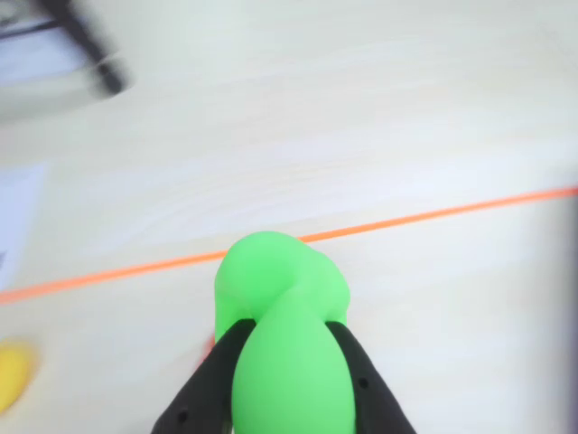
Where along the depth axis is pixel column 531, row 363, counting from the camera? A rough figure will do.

23 centimeters

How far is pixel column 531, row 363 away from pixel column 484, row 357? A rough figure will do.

3 centimeters

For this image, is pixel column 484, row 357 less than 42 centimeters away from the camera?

Yep

